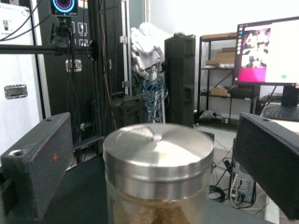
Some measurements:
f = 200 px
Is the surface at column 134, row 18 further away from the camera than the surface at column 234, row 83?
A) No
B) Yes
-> B)
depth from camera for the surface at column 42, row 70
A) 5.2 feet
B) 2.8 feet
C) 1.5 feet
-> A)
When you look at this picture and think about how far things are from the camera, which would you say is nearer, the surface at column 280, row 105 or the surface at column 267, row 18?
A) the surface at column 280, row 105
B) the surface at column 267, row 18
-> A)
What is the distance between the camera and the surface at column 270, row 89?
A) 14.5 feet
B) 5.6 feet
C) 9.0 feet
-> C)
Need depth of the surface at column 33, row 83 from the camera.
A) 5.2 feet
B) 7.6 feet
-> A)
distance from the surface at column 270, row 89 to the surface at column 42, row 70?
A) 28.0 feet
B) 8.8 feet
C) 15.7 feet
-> B)
